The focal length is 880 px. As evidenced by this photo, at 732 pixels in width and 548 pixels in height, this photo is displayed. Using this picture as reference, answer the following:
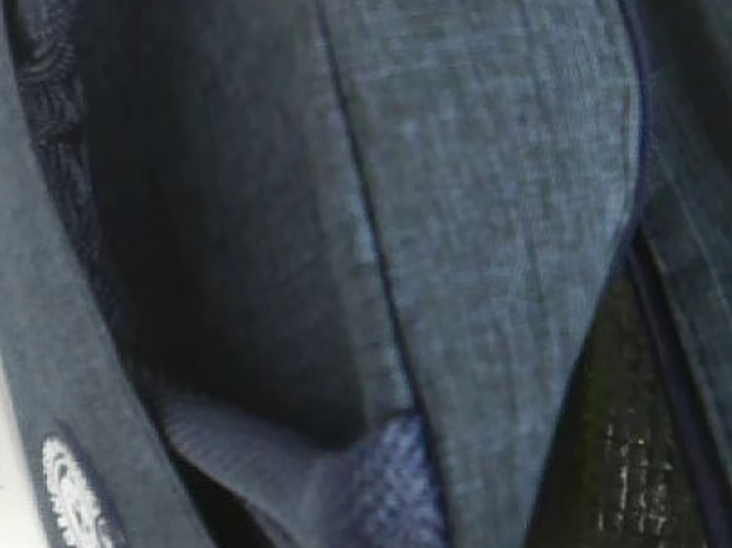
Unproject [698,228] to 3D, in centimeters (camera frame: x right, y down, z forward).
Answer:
(5.1, -0.7, 13.4)

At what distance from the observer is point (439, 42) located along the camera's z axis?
11.2cm

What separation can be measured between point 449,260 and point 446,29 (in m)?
0.030

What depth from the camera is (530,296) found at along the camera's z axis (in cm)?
11.2

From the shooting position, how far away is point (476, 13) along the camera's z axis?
11.4cm

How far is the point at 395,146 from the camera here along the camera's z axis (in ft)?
0.354

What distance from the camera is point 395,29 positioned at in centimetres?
11.0

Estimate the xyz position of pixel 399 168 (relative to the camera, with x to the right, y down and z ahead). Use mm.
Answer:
(4, -13, 108)

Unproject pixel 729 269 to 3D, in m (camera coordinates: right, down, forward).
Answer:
(0.056, -0.001, 0.134)

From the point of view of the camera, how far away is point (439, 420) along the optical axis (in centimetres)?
10.6

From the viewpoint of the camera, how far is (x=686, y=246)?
133 mm

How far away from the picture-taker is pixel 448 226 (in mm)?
108

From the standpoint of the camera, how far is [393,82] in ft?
0.357
